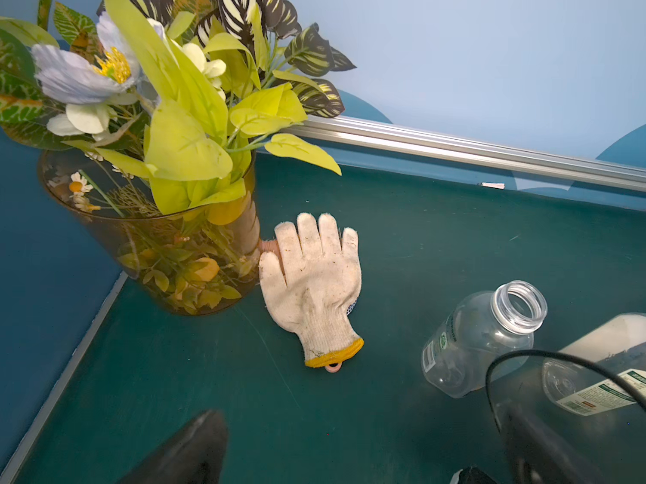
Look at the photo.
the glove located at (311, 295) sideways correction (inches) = 2.5 left
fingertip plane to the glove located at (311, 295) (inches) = 8.6
